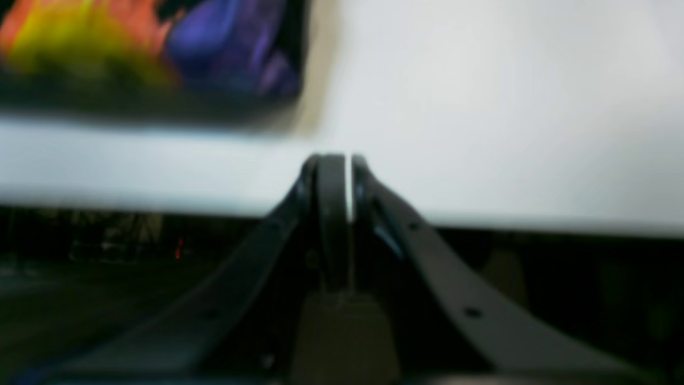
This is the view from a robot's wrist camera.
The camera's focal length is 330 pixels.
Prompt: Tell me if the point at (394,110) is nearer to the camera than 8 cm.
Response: no

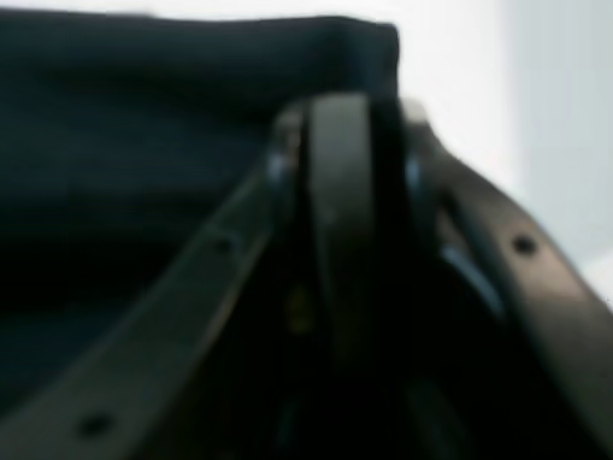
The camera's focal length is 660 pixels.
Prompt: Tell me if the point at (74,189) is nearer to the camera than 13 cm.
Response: no

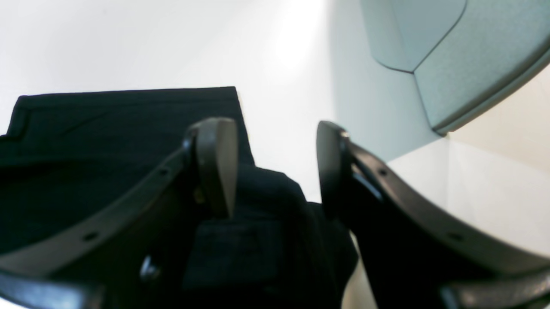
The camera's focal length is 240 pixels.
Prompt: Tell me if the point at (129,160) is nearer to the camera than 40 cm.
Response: yes

